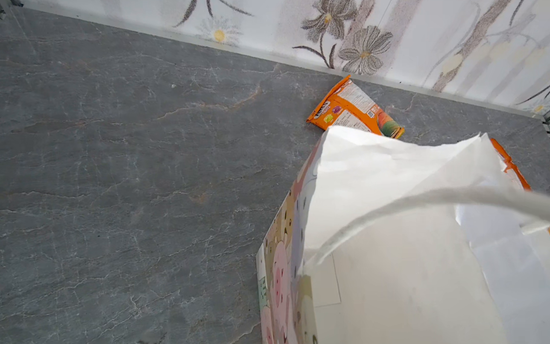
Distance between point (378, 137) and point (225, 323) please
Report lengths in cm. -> About 28 cm, straight-line.
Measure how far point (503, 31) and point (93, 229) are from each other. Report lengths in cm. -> Around 78 cm, point to point.
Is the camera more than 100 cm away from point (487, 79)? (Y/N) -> N
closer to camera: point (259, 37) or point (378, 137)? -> Point (378, 137) is nearer the lens.
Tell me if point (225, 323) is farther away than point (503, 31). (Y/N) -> N
